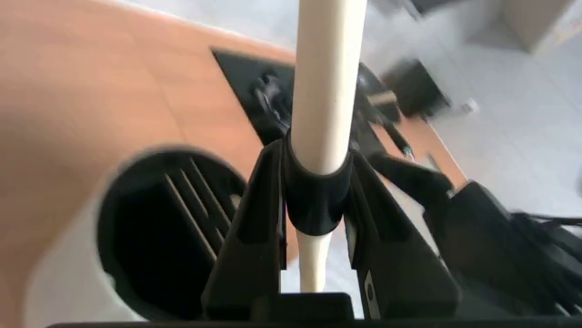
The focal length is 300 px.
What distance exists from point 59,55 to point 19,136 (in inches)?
6.04

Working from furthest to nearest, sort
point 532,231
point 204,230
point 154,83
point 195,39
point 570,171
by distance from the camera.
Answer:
1. point 570,171
2. point 195,39
3. point 154,83
4. point 204,230
5. point 532,231

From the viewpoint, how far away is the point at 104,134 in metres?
0.415

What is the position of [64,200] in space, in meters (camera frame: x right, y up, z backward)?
(-0.262, -0.039, -0.338)

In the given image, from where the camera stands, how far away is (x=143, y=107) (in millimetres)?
491

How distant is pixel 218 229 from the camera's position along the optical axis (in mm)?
234

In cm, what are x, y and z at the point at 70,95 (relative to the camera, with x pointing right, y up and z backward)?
(-30.5, 9.9, -40.5)

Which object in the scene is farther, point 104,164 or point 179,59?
point 179,59

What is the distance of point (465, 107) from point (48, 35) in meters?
1.880

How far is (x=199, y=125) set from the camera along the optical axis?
0.570 meters

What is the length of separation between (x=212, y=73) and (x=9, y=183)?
458 mm

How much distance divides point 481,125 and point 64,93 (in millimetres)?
1899

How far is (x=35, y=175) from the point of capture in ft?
1.079

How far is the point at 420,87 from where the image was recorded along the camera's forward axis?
166.5cm

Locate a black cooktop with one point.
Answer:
(272, 82)

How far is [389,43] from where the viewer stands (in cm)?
139.1

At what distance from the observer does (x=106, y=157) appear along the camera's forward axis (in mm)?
401

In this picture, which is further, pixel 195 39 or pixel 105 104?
pixel 195 39
